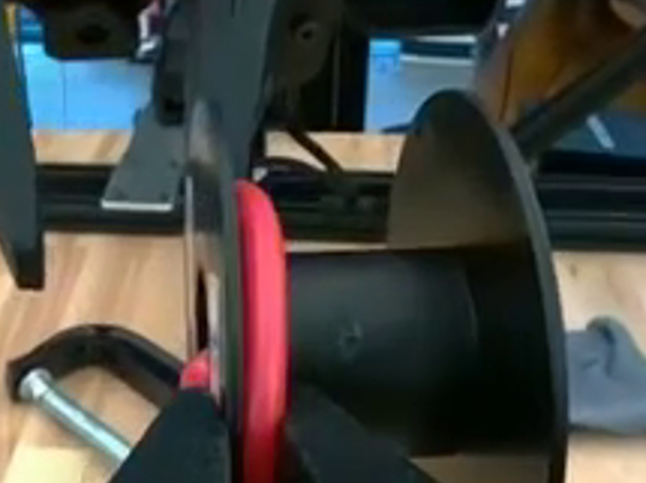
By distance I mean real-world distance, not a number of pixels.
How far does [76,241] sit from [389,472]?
60.5cm

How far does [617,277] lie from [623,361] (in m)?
0.132

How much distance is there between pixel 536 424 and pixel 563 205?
1.929 ft

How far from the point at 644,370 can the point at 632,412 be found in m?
0.029

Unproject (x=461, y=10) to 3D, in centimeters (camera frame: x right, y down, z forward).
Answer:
(2.9, -5.2, 23.0)

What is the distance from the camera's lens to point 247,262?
105 mm

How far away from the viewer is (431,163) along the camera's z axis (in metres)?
0.170

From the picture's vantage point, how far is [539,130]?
64.7 centimetres

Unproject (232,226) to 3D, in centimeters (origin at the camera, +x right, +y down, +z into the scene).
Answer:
(-1.1, -0.2, 11.0)

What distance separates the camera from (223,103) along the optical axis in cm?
15.4

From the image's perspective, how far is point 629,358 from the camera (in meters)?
0.537

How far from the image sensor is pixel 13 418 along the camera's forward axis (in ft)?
1.624

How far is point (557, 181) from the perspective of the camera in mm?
725

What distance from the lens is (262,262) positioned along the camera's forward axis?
10.5 centimetres
